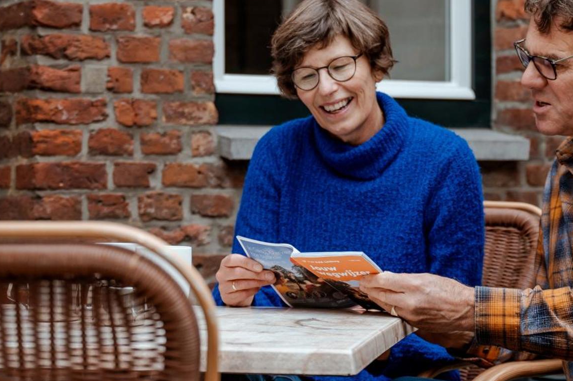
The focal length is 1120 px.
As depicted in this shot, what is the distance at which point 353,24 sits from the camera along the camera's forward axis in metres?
2.51

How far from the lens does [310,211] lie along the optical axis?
2.56 metres

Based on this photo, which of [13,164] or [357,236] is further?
[13,164]

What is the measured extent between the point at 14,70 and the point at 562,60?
2010mm

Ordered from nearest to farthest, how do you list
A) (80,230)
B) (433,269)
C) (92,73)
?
(80,230)
(433,269)
(92,73)

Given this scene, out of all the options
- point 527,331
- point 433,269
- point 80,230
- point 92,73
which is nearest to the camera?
point 80,230

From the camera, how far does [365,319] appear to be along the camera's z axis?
200 cm

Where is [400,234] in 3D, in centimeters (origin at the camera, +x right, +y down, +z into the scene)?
(25, 9, 242)

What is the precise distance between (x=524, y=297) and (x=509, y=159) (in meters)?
2.19

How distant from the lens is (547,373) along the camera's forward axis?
98.5 inches

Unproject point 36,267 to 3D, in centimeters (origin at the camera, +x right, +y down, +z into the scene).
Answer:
(-26, 8, 118)

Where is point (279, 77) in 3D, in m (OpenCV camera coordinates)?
(-0.02, -0.26, 2.63)

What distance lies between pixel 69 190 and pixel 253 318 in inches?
63.8

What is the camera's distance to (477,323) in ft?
6.42

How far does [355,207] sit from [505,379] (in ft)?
1.63

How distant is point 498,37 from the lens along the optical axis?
13.8ft

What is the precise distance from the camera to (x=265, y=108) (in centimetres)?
387

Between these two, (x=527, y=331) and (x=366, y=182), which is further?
(x=366, y=182)

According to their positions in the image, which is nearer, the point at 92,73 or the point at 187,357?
the point at 187,357

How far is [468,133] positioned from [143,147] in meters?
1.23

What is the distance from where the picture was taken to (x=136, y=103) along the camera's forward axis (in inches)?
142

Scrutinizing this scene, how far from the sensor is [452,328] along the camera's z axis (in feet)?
6.47

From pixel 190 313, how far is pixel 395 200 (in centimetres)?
127
